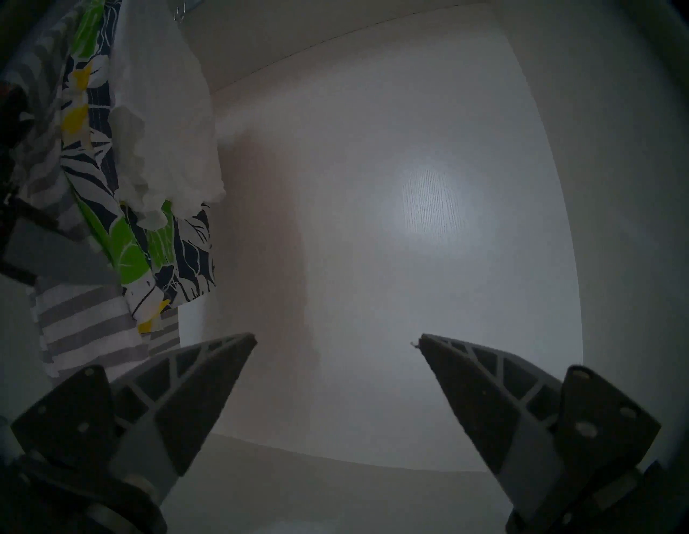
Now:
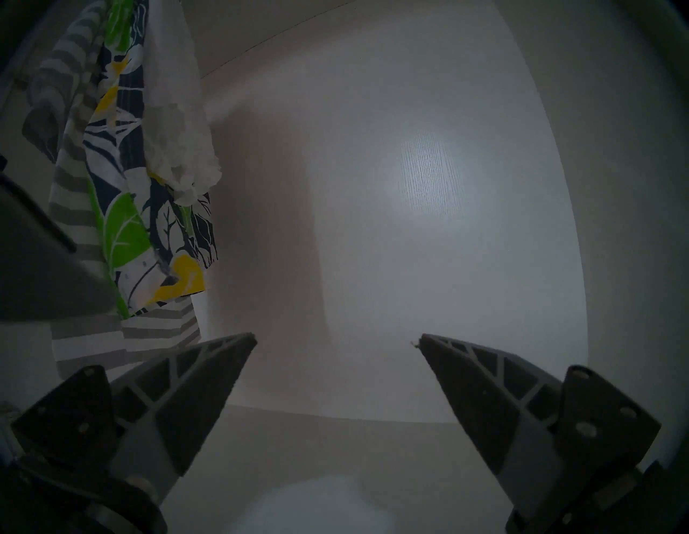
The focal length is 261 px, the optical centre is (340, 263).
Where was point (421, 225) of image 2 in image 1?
[418, 255]
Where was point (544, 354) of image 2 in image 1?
hidden
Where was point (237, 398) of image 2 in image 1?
[222, 425]
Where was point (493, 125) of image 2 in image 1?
[497, 151]
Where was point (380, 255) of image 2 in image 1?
[375, 285]
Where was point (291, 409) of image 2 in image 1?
[277, 441]
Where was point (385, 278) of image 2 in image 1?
[379, 309]
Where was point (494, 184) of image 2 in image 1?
[496, 215]
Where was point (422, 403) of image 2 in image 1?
[415, 442]
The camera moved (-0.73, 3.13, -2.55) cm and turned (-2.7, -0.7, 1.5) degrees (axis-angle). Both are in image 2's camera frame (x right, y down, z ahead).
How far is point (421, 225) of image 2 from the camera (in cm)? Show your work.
In image 1: (418, 255)
Lens distortion: small
Without the rotation = (418, 255) rotated by (2.7, 0.7, -1.5) degrees = (421, 241)
Parallax in y = 241 − 225 = 16 px
Pixels from centre = 241 − 263 = -22 px
Depth = (focal length × move down − pixels from centre × move ahead) / parallax = (261 × 3.13 − (-22) × (-2.55)) / 16 = (816.93 − 56.1) / 16 = 760.83 / 16 = 47.6 cm
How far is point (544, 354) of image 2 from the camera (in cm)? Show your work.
In image 1: hidden, so can't triangulate
Depth by eye ≈ 39.0 cm
